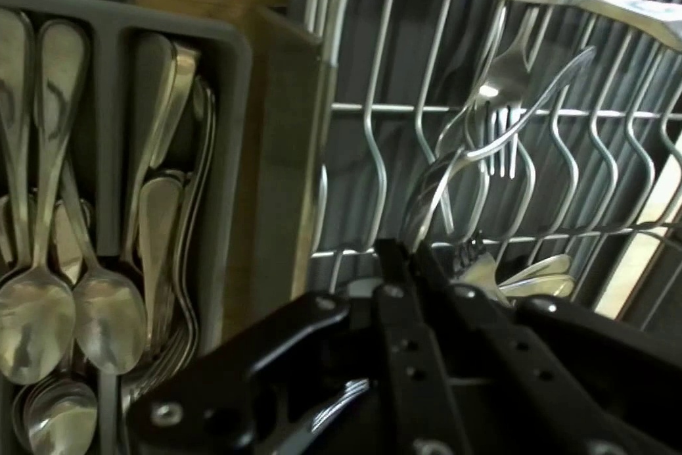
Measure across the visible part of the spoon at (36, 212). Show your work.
True size ≈ 18.8 cm
Edges: (28, 383), (46, 23)
Size in the image = √((46 − 28)² + (383 − 23)²) = 360 px
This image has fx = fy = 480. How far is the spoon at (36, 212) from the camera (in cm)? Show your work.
Distance = focal length × true size ÷ size in the image = 480 × 18.8 ÷ 360 = 25.1 cm
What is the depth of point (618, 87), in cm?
29.1
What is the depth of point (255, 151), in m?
0.247
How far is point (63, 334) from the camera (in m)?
0.268
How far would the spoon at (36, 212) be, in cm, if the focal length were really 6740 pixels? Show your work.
Distance = focal length × true size ÷ size in the image = 6740 × 18.8 ÷ 360 = 352.0 cm
